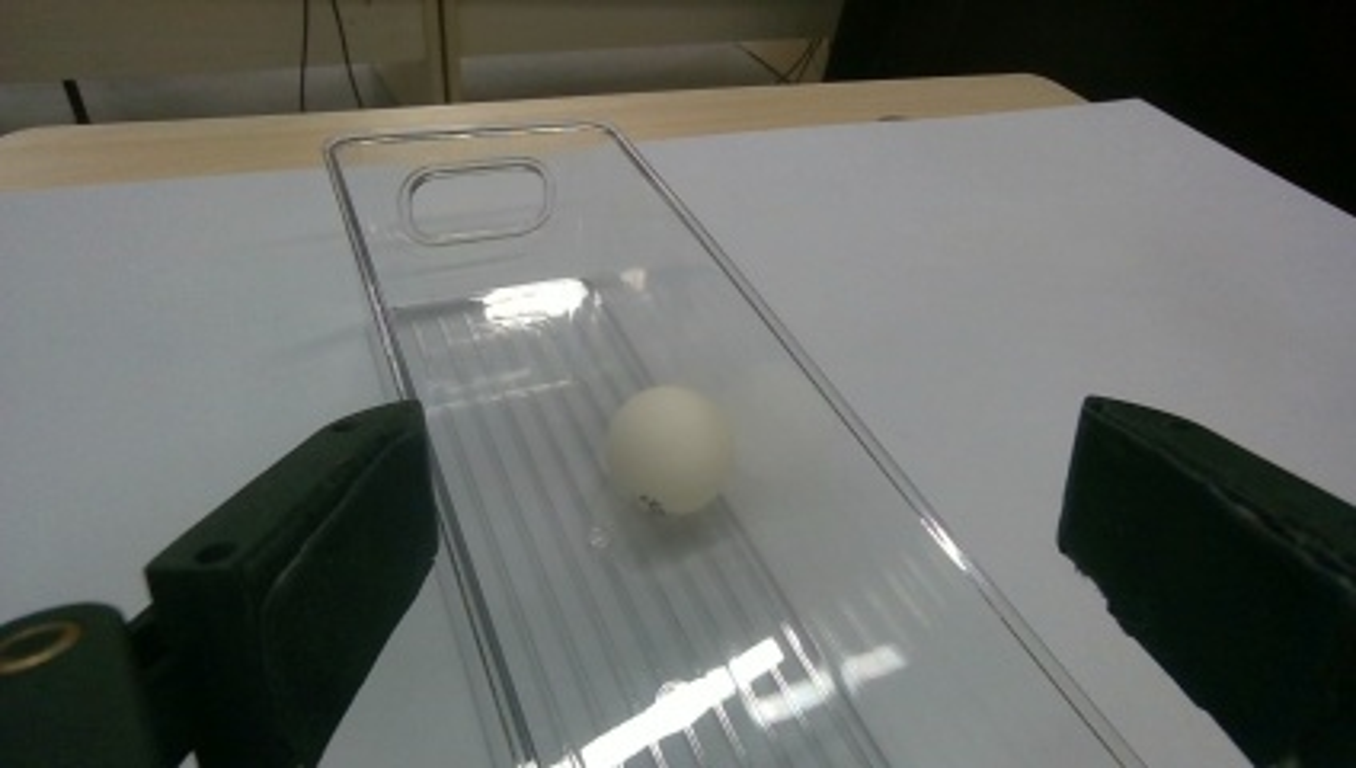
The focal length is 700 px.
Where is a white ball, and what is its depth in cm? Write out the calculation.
Location: (670, 446)
Edge pixels: (670, 388), (670, 513)
Size in pixels = 513 - 388 = 125 px
Actual size ≈ 3.7 cm
Depth = focal length × actual size / size in pixels = 700 × 3.7 / 125 = 20.7 cm
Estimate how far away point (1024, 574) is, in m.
0.239
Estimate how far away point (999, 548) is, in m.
0.245
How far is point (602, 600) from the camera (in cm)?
20.6
